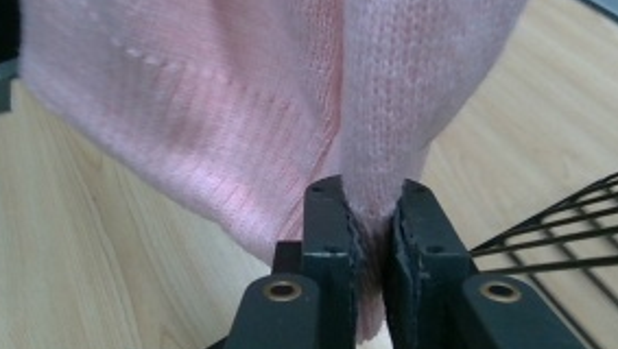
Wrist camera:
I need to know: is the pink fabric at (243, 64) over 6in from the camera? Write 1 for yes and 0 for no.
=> 0
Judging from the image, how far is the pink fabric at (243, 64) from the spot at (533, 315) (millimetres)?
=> 91mm or so.
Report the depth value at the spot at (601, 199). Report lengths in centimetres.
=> I'd estimate 31.1cm.
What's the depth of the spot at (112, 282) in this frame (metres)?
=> It's 0.290m away.
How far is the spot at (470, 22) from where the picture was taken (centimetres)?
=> Looks like 7.9cm.
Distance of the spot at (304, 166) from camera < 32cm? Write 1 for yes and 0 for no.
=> 1
